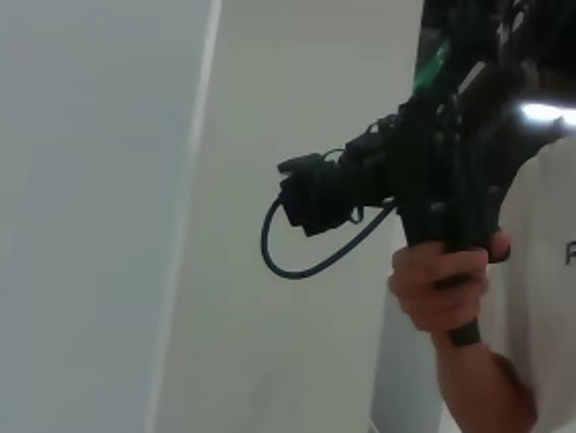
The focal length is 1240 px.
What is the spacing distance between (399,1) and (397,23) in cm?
3.7

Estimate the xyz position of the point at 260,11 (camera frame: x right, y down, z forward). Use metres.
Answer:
(-0.044, -0.320, 1.963)

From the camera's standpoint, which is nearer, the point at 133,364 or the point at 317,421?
the point at 133,364

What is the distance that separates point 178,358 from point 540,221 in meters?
0.74

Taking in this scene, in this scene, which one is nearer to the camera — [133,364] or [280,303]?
[133,364]

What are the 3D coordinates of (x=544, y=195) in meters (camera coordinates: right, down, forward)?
(0.241, -0.019, 1.223)

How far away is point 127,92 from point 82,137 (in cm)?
4.5

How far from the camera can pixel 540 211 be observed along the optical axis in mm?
1219

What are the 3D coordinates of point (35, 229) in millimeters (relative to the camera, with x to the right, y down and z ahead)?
(-173, 9, 843)

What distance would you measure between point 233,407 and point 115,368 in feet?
3.24

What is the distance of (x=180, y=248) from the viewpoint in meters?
0.86

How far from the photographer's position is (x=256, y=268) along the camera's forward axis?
186.3 centimetres

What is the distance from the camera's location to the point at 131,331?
2.746ft

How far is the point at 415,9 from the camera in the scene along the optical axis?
1996 mm

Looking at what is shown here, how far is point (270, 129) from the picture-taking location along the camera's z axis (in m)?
1.92

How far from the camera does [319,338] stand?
72.89 inches

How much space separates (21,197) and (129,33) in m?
0.14

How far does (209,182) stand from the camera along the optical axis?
1.89m

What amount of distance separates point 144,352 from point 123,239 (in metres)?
0.08

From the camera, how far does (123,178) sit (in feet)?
2.80
